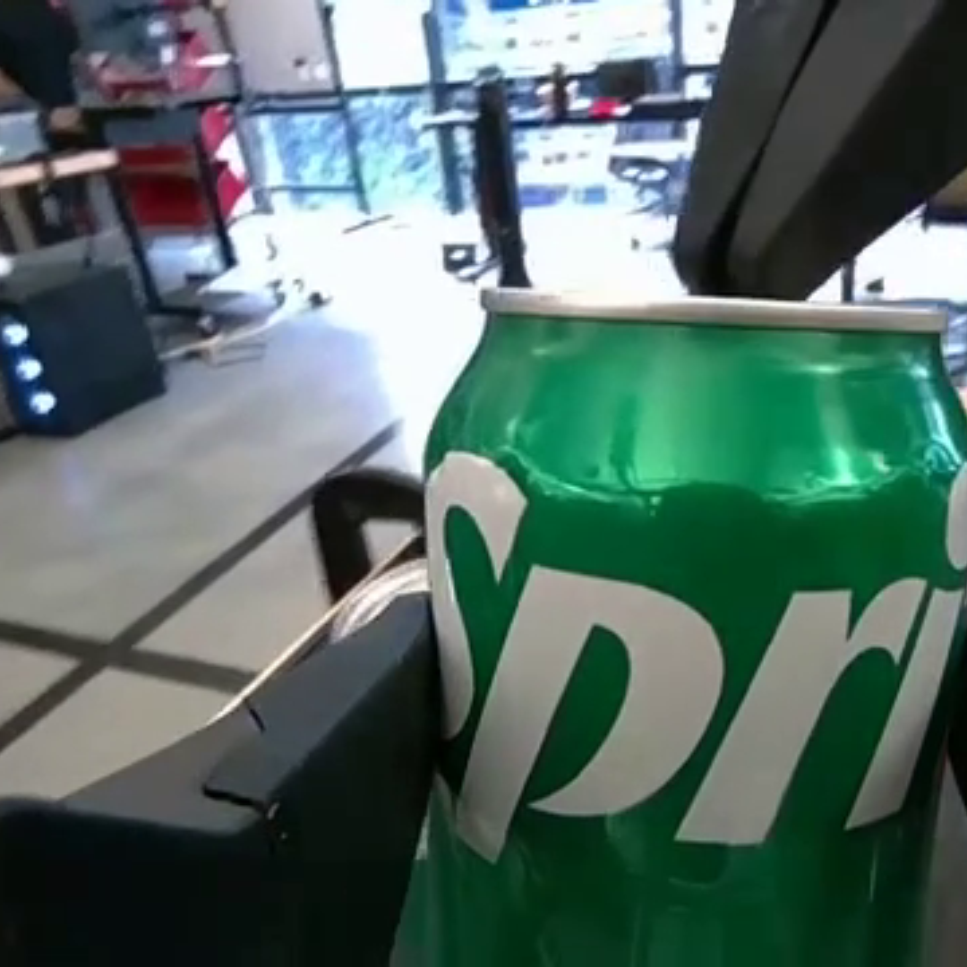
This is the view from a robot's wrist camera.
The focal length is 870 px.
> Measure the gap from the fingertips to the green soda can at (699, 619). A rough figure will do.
About 3 centimeters
